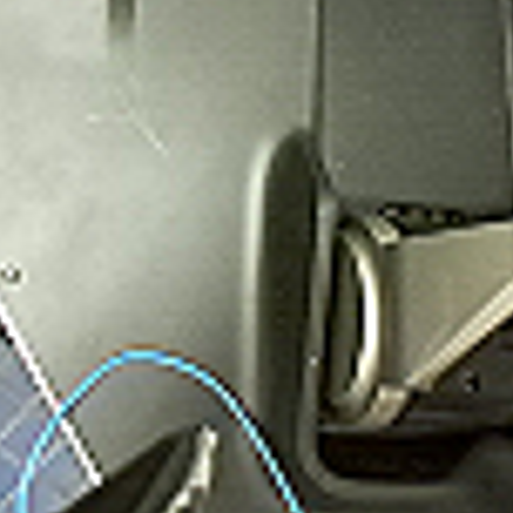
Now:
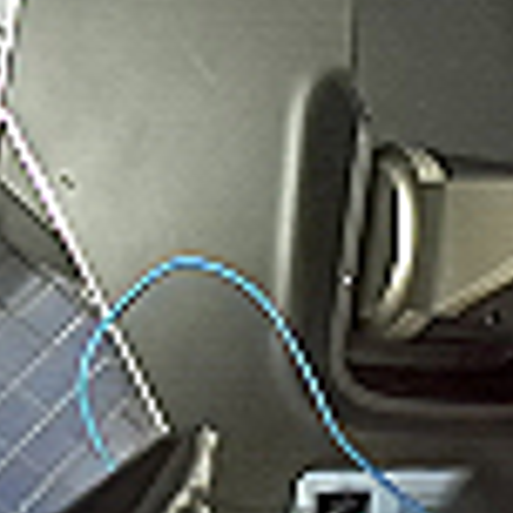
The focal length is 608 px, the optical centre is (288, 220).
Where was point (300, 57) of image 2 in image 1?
[257, 121]
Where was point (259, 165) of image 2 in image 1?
[218, 240]
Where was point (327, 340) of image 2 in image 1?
[294, 429]
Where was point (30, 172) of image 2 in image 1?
out of view
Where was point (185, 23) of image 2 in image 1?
[132, 93]
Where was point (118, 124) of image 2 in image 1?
[63, 208]
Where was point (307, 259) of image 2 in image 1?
[272, 340]
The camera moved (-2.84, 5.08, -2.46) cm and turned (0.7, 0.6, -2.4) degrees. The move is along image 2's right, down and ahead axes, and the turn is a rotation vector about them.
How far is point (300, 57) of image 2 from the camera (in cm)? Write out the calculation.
Same point in image 1: (257, 121)
Lens distortion: small
Corrected for the turn = (257, 121) rotated by (-0.7, -0.6, 2.4) degrees = (255, 127)
Shift in y = 127 - 57 = 70 px
Pixels from centre = 127 - 220 = -93 px
Depth = (focal length · move down - pixels from centre · move ahead) / shift = (608 · 5.08 - (-93) · (-2.46)) / 70 = (3088.64 - 228.78) / 70 = 2859.86 / 70 = 40.9 cm
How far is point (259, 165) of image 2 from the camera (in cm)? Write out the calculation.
Same point in image 1: (218, 240)
Lens distortion: small
Corrected for the turn = (218, 240) rotated by (-0.7, -0.6, 2.4) degrees = (211, 244)
Shift in y = 244 - 165 = 79 px
Pixels from centre = 244 - 220 = 24 px
Depth = (focal length · move down - pixels from centre · move ahead) / shift = (608 · 5.08 - 24 · (-2.46)) / 79 = (3088.64 - (-59.04)) / 79 = 3147.68 / 79 = 39.8 cm
